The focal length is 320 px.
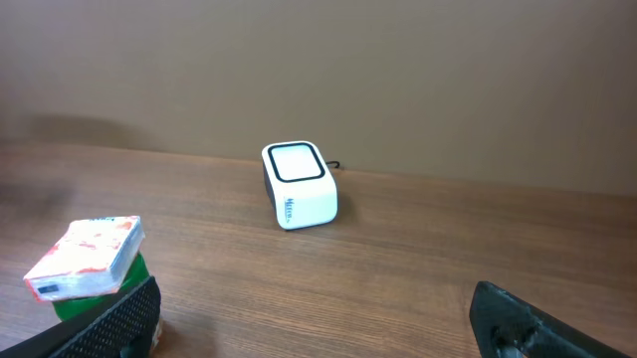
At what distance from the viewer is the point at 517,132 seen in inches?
21.29

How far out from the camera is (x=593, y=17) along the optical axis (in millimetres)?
451

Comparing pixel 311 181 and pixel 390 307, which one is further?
pixel 311 181

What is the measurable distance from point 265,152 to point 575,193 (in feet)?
1.748

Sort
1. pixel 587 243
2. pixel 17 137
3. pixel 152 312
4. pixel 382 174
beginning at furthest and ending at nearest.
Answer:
pixel 17 137 > pixel 382 174 > pixel 587 243 > pixel 152 312

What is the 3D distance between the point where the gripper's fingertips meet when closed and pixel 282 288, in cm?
27.2

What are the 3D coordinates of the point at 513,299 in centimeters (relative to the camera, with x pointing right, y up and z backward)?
(4.8, -3.0, -7.8)

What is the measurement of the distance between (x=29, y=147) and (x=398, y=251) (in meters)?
0.847

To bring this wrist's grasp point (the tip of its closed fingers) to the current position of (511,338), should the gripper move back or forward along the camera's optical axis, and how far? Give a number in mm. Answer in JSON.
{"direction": "back", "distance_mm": 19}

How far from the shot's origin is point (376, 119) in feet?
1.920

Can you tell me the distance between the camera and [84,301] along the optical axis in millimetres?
227

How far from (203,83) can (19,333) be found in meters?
0.473

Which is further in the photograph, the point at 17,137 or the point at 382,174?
the point at 17,137

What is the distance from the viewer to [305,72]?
0.576 metres

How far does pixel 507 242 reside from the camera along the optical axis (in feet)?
1.406

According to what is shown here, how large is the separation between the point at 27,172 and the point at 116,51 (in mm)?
293

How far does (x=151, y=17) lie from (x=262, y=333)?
592mm

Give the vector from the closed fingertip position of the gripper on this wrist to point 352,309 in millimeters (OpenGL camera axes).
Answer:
(38, -98, -230)

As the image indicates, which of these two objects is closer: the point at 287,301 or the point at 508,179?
the point at 287,301

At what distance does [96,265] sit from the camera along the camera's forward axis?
0.718ft

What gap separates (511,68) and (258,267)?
481 millimetres

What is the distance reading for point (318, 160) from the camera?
485 mm

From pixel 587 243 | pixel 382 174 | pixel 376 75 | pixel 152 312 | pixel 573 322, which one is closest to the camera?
pixel 152 312

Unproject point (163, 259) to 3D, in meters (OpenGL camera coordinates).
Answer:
(-0.185, -0.099, -0.392)

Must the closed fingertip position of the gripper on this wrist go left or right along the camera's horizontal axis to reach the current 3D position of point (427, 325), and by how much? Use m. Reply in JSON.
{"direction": "right", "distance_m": 0.108}

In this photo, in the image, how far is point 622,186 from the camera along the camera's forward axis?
0.540 m

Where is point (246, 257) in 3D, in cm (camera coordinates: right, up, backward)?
(-8.5, -9.7, -39.8)
